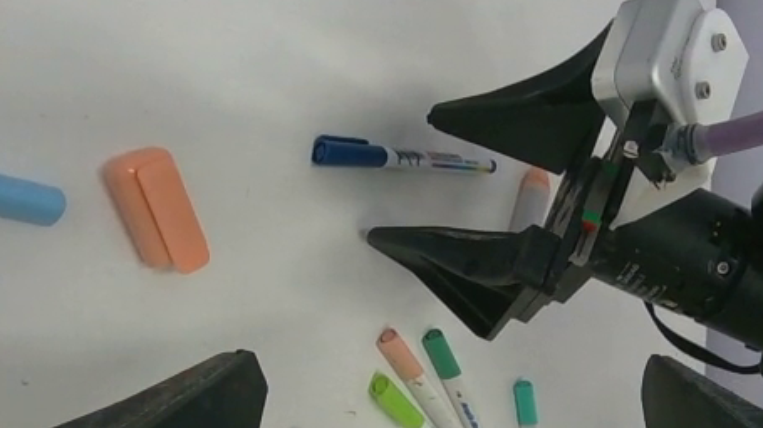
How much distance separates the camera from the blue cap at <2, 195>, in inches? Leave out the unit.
7.7
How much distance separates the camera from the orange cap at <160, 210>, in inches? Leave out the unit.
9.0
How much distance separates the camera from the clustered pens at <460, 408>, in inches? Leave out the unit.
15.8
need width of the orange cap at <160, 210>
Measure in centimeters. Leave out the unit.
2.4
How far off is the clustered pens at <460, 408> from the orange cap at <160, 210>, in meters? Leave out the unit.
0.224
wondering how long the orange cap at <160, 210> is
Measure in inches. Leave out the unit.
1.8
